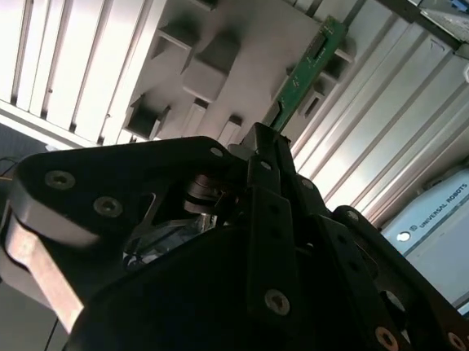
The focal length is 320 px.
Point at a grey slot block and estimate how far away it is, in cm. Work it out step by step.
Location: (208, 70)
Opposite edges: (194, 57), (228, 74)
Span in pixels = sqrt((228 - 194)**2 + (74 - 57)**2) = 38 px
True span ~ 2.8 cm
Distance = focal length * true span / span in pixels = 320 * 2.8 / 38 = 23.6 cm
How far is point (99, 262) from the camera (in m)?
0.072
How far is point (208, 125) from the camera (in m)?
0.413
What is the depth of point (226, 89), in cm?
38.8
